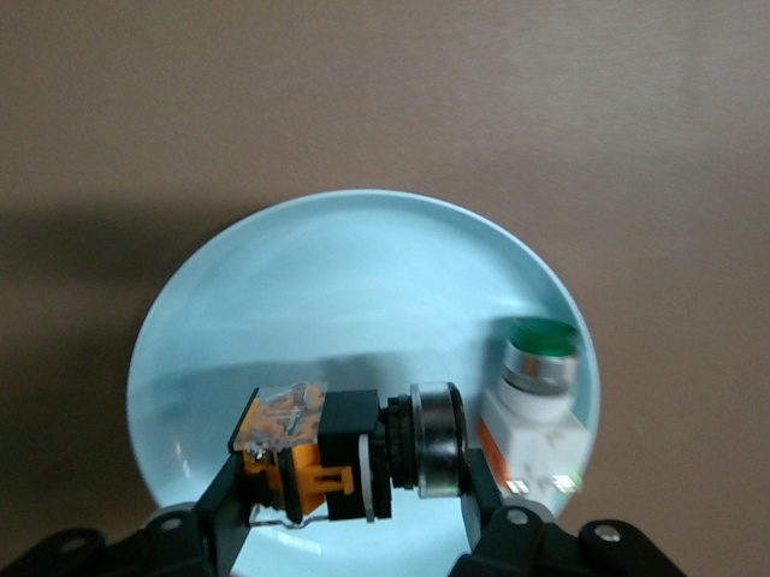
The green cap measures 2.3 cm across.
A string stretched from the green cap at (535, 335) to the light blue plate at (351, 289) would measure 7.2 cm.
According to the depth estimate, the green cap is 17.3 cm from the camera.
